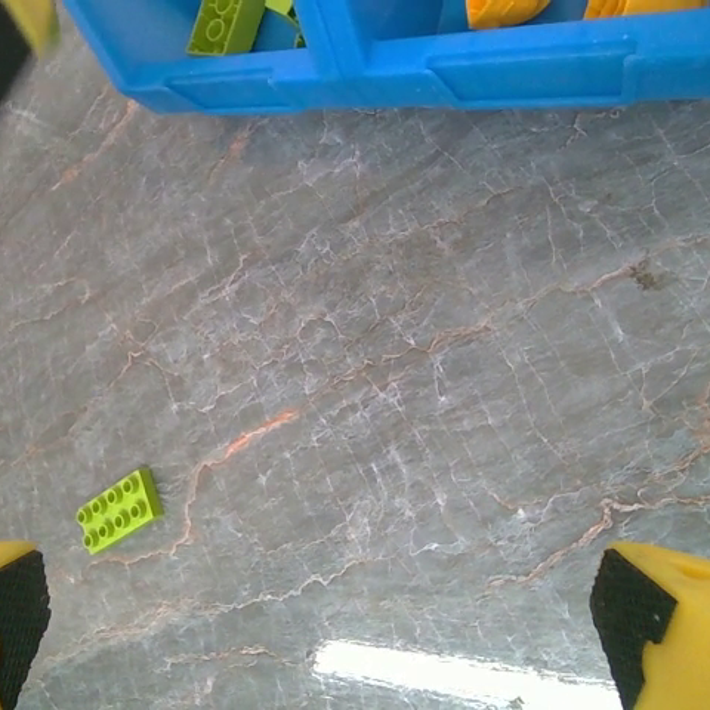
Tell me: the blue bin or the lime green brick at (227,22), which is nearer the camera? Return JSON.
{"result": "blue bin"}
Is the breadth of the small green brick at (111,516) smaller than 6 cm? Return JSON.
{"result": true}
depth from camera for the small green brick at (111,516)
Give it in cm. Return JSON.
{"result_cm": 36}
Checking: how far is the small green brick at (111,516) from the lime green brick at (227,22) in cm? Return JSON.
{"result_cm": 31}
